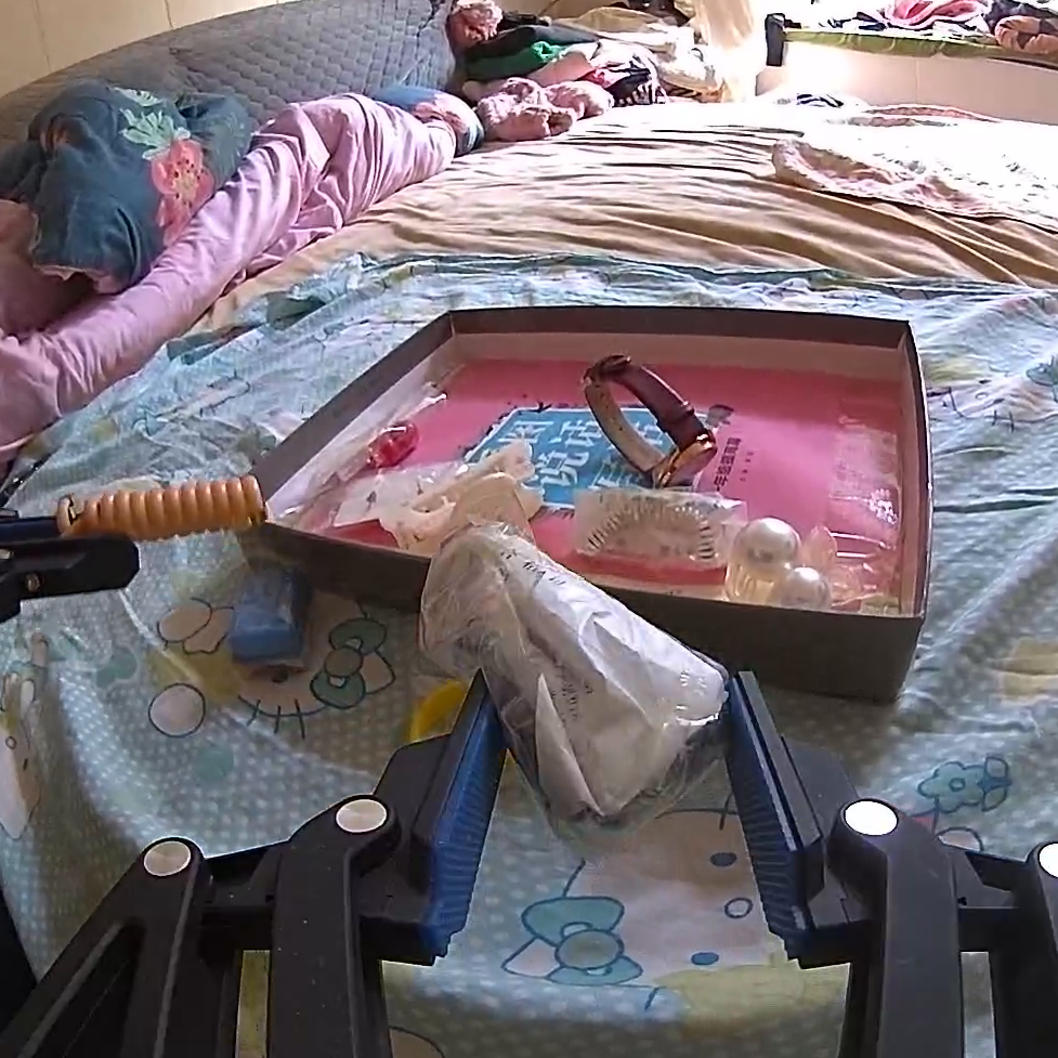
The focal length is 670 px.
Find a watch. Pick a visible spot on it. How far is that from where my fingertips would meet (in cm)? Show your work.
Where the fingertips would meet: at (620, 709), depth: about 12.9 cm
Watch: at (689, 436), depth: about 27.3 cm
Forward = object depth - fingertip depth = 27.3 - 12.9 = 14.4 cm
Right of the fingertips: about 3.0 cm
Down from the fingertips: about -7.3 cm
Total distance = sqrt(forward^2 + right^2 + down^2) = sqrt(14.4^2 + 3.0^2 + (-7.3)^2) = 16.4 cm
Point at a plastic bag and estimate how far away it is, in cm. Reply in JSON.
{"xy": [611, 715], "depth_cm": 10.7}
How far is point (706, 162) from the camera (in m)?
0.905
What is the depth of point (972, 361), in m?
0.353
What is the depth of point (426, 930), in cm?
6.0
